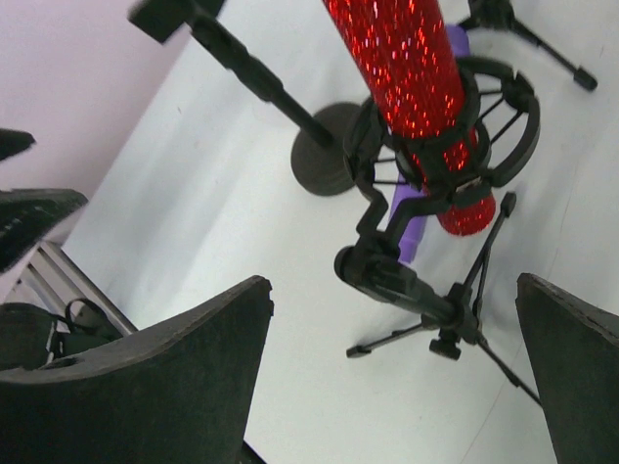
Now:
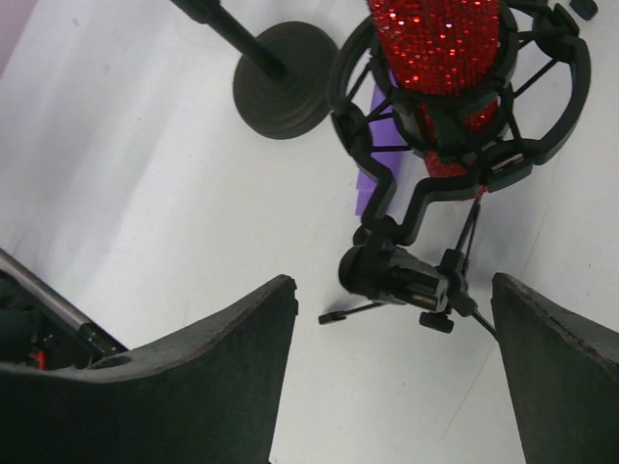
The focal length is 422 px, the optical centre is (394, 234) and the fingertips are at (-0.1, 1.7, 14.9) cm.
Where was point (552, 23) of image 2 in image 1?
[512, 86]
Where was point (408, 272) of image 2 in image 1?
[390, 268]
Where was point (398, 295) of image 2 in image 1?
[379, 281]
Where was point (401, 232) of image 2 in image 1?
[385, 237]
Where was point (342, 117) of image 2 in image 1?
[352, 158]
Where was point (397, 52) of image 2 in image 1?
[380, 102]
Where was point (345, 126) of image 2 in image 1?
[354, 164]
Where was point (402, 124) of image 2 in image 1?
[400, 165]
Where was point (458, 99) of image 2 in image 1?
[431, 138]
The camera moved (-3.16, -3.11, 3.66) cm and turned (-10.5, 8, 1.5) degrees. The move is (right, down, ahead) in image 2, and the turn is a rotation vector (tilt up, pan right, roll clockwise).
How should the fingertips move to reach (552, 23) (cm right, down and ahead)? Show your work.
Match in image 1: (512, 86)
Lens distortion: small
Without the rotation = (512, 86) rotated by (10.5, -8, -1.5) degrees = (453, -4)
Shift in x = 453 − 552 = -99 px
Pixels from centre = 453 − 394 = 59 px
Depth = (focal length × move right − pixels from centre × move ahead) ÷ shift = (422 × (-3.16) − 59 × 3.66) ÷ (-99) = (-1333.52 − 215.94) ÷ (-99) = -1549.46 ÷ (-99) = 15.7 cm
Right of the camera = (x − centre x) × depth ÷ focal length = (552 − 394) × 15.7 ÷ 422 = 5.9 cm
Down from the camera = (y − centre y) × depth ÷ focal length = (23 − 234) × 15.7 ÷ 422 = -7.8 cm
From the fingertips = (right, down, depth) − fingertips = (5.9, -7.8, 15.7) − (-0.1, 1.7, 14.9) = (6.0, -9.5, 0.8) cm
If I closed now, would that point be between the fingertips? no
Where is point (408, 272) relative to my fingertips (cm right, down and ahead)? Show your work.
Match in image 1: (390, 268)
Lens distortion: small
Without the rotation = (390, 268) rotated by (10.5, -8, -1.5) degrees = (330, 191)
Shift in y = 191 − 272 = -81 px
Pixels from centre = 191 − 234 = -43 px
Depth = (focal length × move down − pixels from centre × move ahead) ÷ shift = (422 × (-3.11) − (-43) × 3.66) ÷ (-81) = (-1312.42 − (-157.38)) ÷ (-81) = -1155.04 ÷ (-81) = 14.3 cm
Right of the camera = (x − centre x) × depth ÷ focal length = (408 − 394) × 14.3 ÷ 422 = 0.5 cm
Down from the camera = (y − centre y) × depth ÷ focal length = (272 − 234) × 14.3 ÷ 422 = 1.3 cm
From the fingertips = (right, down, depth) − fingertips = (0.5, 1.3, 14.3) − (-0.1, 1.7, 14.9) = (0.6, -0.4, -0.6) cm
If I closed now, would that point be between the fingertips? yes
